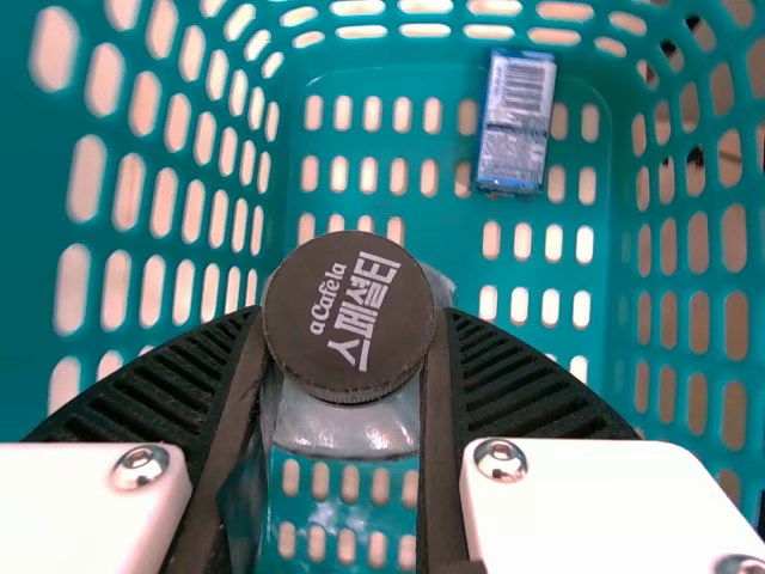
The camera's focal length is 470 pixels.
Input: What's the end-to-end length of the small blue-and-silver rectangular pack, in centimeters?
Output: 7.7 centimeters
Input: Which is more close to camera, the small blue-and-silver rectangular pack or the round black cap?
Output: the round black cap
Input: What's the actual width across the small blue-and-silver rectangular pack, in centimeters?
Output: 3.6 centimeters
